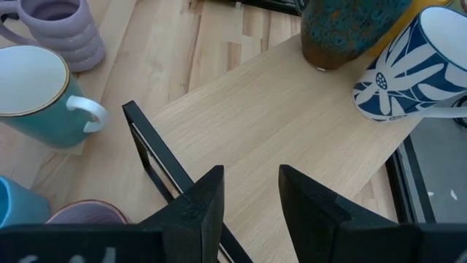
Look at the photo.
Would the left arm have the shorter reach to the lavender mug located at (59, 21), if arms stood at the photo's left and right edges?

Yes.

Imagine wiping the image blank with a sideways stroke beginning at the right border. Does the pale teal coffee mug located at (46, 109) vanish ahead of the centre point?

No.

